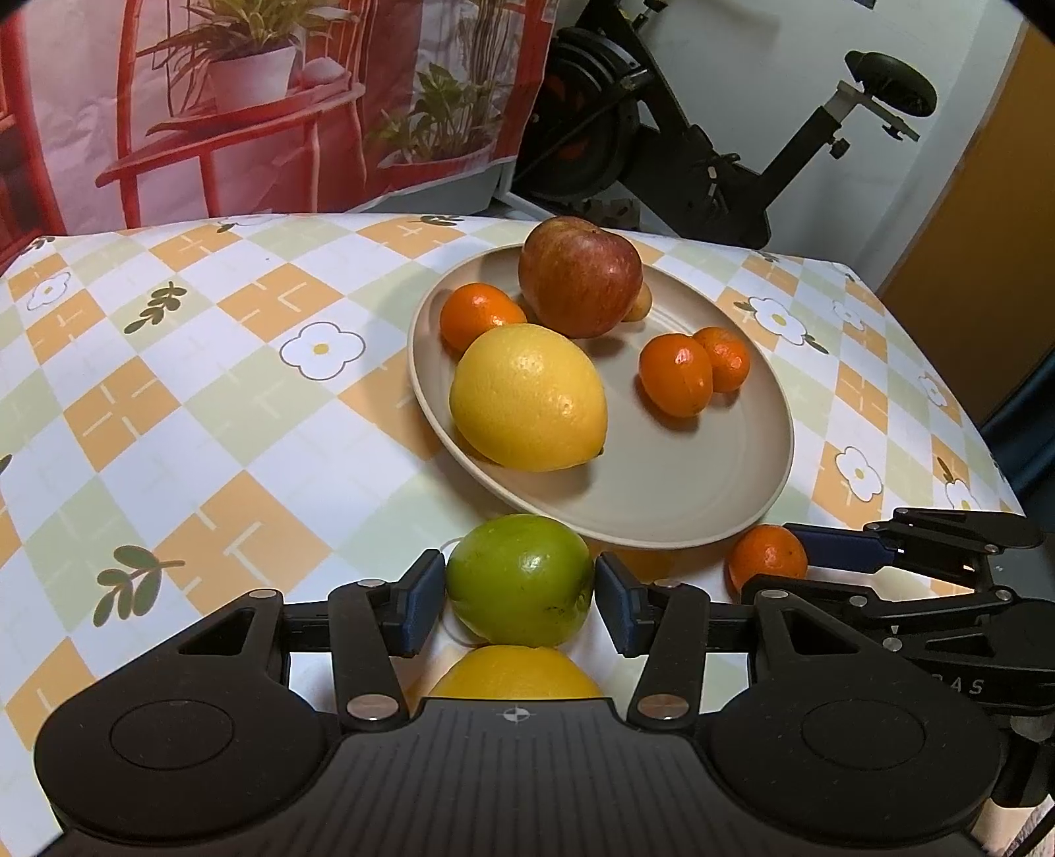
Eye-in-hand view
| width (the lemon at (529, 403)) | 2 inches |
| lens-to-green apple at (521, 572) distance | 5 inches |
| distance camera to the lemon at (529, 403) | 7 inches |
